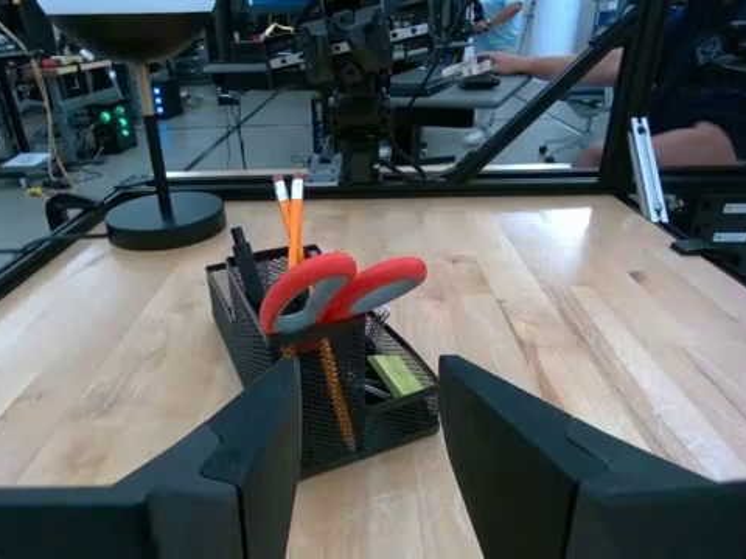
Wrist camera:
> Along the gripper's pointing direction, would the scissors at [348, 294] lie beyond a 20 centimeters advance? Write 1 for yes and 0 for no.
0
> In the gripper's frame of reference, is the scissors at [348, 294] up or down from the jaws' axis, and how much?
down: 2.1 centimeters
